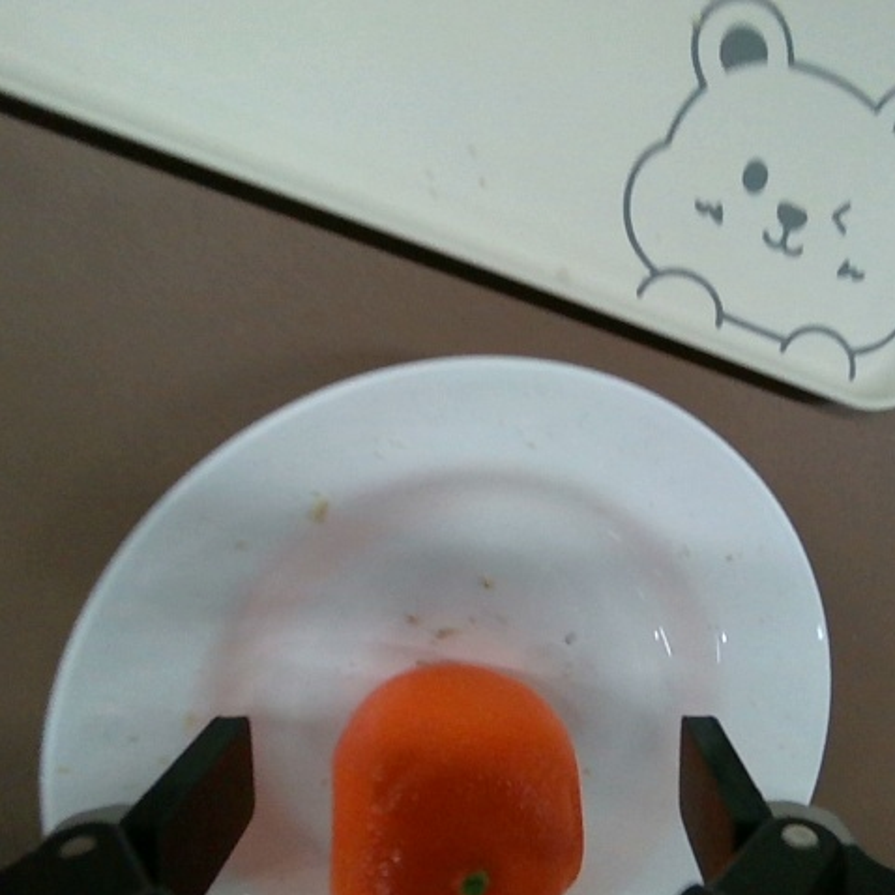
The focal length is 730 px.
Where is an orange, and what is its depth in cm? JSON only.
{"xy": [455, 766], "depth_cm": 17.7}
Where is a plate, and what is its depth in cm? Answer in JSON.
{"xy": [530, 519], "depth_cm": 22.0}
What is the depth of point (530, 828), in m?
0.18
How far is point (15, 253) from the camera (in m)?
0.19
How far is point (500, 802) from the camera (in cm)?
17.6
